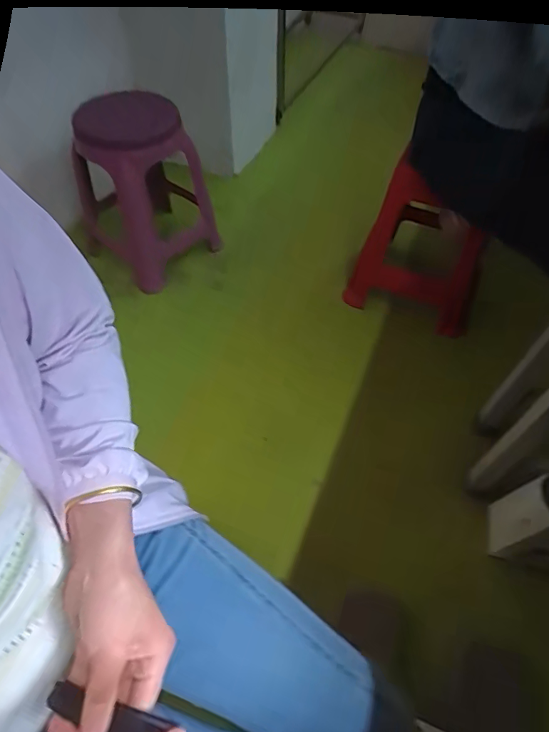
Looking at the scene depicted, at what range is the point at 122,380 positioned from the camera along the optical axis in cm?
39.5

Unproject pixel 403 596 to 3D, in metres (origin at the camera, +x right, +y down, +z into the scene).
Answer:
(0.269, 0.483, 0.937)

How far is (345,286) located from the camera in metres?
1.428

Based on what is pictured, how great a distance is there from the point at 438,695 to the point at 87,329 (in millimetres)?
966

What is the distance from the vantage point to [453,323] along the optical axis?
1497 millimetres

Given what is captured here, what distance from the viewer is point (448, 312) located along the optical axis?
4.697 feet

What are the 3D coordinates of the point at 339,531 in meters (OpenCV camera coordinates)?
(0.146, 0.369, 1.002)

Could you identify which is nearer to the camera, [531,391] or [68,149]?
[531,391]

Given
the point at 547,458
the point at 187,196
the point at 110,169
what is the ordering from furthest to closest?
1. the point at 187,196
2. the point at 110,169
3. the point at 547,458

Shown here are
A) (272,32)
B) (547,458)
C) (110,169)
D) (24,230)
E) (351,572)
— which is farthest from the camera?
(272,32)

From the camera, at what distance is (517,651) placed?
849 mm

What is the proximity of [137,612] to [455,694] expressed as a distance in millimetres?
851

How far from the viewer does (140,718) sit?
29.0cm

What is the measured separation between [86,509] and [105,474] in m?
0.028

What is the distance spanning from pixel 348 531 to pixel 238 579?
1.935 ft

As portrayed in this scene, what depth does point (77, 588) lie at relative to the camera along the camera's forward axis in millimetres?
311

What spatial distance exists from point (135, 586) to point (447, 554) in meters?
0.778

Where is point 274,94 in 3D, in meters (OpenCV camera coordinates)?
(0.001, -1.120, 1.849)

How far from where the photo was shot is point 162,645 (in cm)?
31.1

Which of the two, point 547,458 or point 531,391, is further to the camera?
point 531,391

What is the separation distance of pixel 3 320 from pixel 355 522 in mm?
857

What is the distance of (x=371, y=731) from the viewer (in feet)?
1.384

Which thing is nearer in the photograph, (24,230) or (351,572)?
(24,230)
